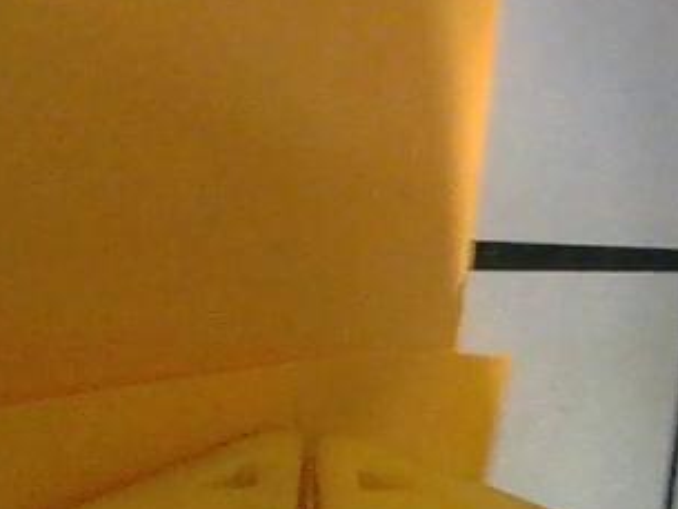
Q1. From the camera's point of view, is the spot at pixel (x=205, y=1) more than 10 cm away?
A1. nope

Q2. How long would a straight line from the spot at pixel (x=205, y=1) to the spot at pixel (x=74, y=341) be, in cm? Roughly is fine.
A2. 3 cm

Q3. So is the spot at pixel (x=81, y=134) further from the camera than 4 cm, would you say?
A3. yep

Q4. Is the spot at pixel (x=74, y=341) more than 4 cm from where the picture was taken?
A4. yep

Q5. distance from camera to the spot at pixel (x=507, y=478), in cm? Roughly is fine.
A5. 13 cm

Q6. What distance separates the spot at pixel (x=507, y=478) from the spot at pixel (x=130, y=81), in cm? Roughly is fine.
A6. 8 cm

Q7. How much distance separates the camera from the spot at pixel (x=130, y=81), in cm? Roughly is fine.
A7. 8 cm

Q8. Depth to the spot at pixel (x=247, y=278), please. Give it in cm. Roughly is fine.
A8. 9 cm

